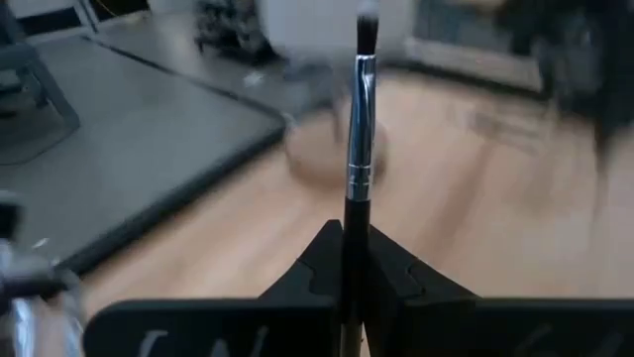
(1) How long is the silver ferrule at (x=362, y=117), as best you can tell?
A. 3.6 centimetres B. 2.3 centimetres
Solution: A
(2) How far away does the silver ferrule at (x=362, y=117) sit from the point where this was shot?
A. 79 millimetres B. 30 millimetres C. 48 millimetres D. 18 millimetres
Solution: A
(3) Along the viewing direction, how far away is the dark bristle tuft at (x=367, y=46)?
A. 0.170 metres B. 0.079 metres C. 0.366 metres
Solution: B
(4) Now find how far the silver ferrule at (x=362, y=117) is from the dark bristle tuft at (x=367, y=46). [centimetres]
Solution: 1.8 centimetres
